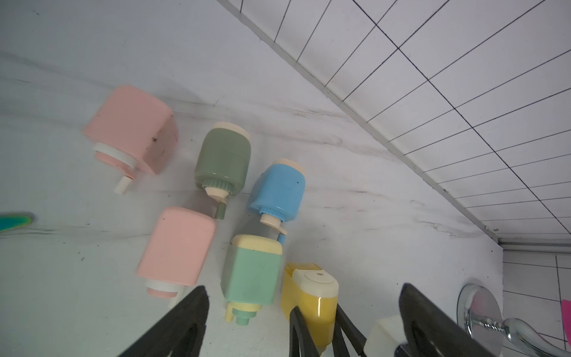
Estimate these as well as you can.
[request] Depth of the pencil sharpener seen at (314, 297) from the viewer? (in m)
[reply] About 0.216m
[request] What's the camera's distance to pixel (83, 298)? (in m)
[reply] About 0.210m
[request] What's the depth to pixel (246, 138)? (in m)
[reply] About 0.247m
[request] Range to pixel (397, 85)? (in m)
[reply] About 0.374m
